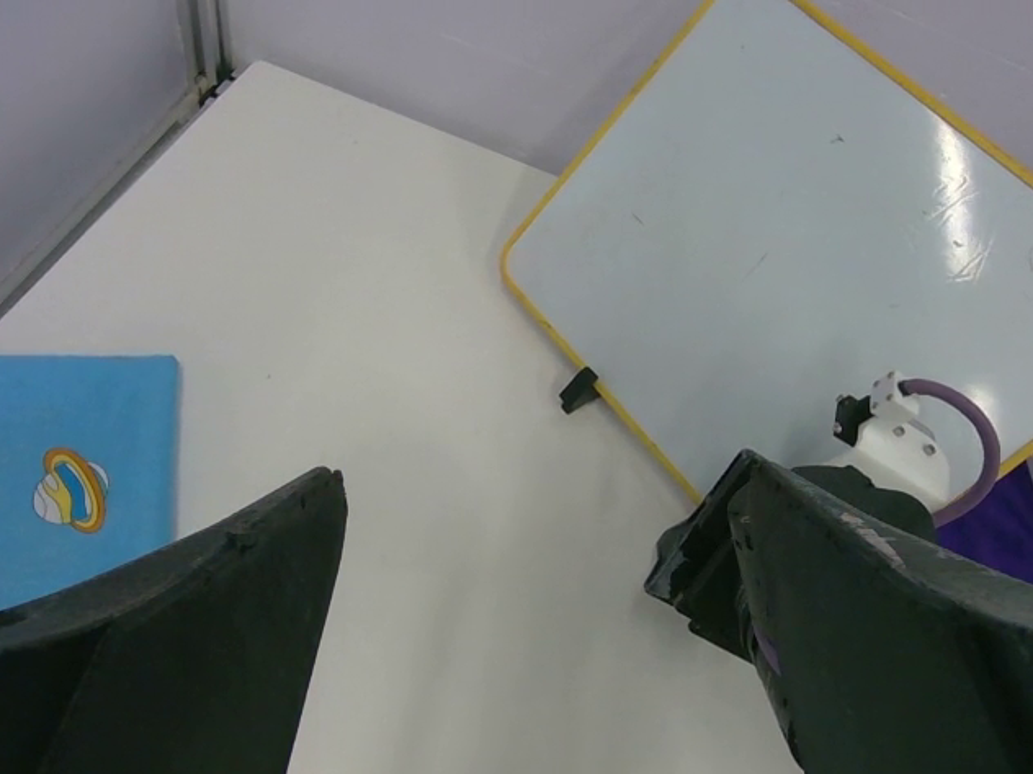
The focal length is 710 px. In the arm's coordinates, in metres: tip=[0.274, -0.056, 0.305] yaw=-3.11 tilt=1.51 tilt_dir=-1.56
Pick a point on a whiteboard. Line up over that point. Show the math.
Whiteboard: at (785, 244)
Where the gripper would land: (393, 736)
Error right in the picture ≈ 0.198 m
Error up in the picture ≈ 0.269 m
Picture right, in the arm's axes = (cos(yaw), sin(yaw)) = (cos(-3.11), sin(-3.11)) = (-1.000, -0.032)
Picture up, in the arm's axes = (-sin(yaw), cos(yaw)) = (0.032, -1.000)
Move = error right · picture right + error up · picture up = 0.198 · (-1.000, -0.032) + 0.269 · (0.032, -1.000) = (-0.189, -0.275) m
Target = tip + move = (0.274, -0.056) + (-0.189, -0.275) = (0.085, -0.331) m
Length of the move = √((-0.189)² + (-0.275)²) = 0.334 m
Lined up already (within 0.02 m)? 0.334 ≥ 0.02, so no
